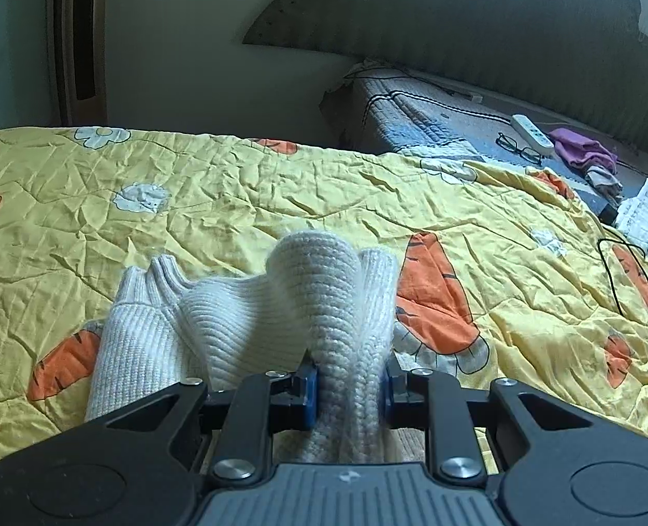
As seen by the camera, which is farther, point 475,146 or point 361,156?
point 475,146

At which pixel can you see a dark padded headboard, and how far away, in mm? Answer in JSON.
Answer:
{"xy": [456, 16], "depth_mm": 1097}

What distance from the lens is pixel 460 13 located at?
42.88 inches

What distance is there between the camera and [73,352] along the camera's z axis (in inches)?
10.89

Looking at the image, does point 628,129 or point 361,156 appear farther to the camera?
point 628,129

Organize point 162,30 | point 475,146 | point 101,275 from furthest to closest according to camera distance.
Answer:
point 162,30 → point 475,146 → point 101,275

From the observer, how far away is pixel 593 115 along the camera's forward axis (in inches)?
53.11

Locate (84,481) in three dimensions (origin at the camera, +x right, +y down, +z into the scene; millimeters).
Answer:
(-44, 39, 51)

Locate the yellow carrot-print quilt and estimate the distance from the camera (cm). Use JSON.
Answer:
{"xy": [301, 197], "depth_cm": 49.5}

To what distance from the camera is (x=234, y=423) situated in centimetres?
7.6

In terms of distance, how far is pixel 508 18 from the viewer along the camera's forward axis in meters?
1.085

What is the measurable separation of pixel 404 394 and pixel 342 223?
38.0cm

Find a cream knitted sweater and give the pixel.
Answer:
[228,316]

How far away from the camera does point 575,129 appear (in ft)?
4.232

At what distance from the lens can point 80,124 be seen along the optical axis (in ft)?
3.491

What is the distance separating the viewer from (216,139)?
22.89 inches

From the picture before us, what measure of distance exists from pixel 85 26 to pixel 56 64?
0.355 metres

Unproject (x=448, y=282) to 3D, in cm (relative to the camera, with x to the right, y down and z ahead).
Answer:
(14.0, 2.2, 42.3)

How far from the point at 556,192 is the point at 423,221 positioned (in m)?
0.363

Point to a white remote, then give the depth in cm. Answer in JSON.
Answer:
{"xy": [531, 130], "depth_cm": 96.8}
